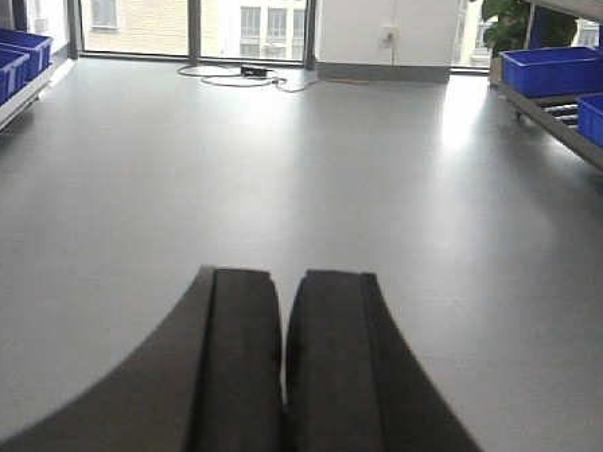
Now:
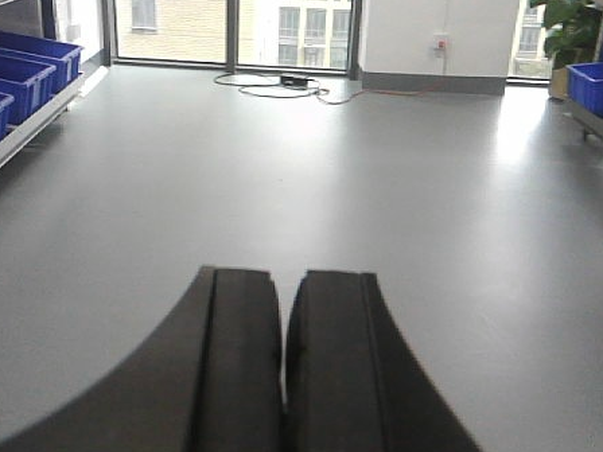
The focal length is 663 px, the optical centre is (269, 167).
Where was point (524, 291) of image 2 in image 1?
[454, 243]
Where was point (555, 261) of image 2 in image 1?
[482, 219]
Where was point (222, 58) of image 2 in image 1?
[185, 51]
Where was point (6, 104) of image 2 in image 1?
out of view
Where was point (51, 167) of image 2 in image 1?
[28, 149]
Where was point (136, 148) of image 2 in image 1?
[107, 132]
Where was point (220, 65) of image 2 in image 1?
[183, 57]
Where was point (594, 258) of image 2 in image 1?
[516, 217]
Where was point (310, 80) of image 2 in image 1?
[269, 70]
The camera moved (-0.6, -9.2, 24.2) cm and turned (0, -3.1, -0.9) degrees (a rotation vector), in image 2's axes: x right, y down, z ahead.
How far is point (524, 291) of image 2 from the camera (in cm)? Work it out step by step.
Match in image 1: (454, 243)
Lens distortion: small
With the camera's turn undone = (454, 243) rotated by (0, 3.1, 0.9) degrees = (492, 248)
Parallax in y = 248 - 291 = -43 px
Pixels from centre = 248 - 167 = 81 px
Depth = (focal length * move down - pixels from centre * move ahead) / parallax = (663 * (-9.2) - 81 * 24.2) / (-43) = (-6099.6 - 1960.2) / (-43) = -8059.8 / (-43) = 187.4 cm
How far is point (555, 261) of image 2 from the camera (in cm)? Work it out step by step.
Match in image 1: (482, 219)
Lens distortion: small
With the camera's turn undone = (482, 219) rotated by (0, 3.1, 0.9) degrees = (521, 224)
Parallax in y = 224 - 261 = -37 px
Pixels from centre = 224 - 167 = 57 px
Depth = (focal length * move down - pixels from centre * move ahead) / parallax = (663 * (-9.2) - 57 * 24.2) / (-37) = (-6099.6 - 1379.4) / (-37) = -7479 / (-37) = 202.1 cm
